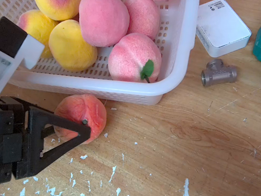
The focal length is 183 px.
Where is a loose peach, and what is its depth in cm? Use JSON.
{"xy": [80, 108], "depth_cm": 24.2}
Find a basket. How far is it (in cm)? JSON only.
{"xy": [103, 16], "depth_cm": 24.7}
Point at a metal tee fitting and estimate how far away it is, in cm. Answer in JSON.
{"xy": [220, 74], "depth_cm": 27.8}
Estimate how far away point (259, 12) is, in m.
0.35
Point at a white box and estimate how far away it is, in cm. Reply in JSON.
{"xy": [222, 27], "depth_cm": 31.8}
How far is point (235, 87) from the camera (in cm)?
28.9
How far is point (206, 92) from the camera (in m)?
0.29
